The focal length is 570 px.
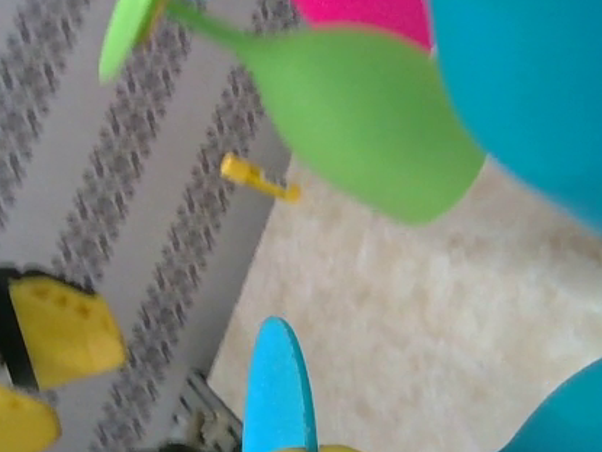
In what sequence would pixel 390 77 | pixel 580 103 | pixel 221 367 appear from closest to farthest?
pixel 580 103 → pixel 390 77 → pixel 221 367

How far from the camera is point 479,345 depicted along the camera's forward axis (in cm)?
41.6

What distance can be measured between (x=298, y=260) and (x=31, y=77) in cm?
39.8

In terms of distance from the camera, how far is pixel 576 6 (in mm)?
148

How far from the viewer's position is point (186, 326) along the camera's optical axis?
2.750ft

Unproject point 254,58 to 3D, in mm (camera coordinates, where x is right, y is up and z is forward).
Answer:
(-20, 71, 249)

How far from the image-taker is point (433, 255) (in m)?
0.493

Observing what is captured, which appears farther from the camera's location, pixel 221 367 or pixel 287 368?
pixel 221 367

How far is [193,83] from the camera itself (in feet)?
2.649

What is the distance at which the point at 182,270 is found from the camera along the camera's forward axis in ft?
2.712

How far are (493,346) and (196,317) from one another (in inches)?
20.93

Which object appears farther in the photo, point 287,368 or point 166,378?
point 166,378

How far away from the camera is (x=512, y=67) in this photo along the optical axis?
15.6 centimetres

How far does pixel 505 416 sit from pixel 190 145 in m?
0.580

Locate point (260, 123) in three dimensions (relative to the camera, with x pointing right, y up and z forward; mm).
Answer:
(-60, 150, 859)

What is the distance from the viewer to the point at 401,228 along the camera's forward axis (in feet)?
1.782

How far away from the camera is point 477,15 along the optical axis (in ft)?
0.503

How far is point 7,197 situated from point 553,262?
0.632 m

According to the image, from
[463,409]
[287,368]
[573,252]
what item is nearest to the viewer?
[287,368]

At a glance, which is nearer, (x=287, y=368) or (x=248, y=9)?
(x=287, y=368)

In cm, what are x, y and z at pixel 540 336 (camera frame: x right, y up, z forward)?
(16.0, -7.4, 37.6)

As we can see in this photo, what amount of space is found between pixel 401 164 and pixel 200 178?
1.964 ft

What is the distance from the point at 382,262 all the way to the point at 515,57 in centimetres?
40.2
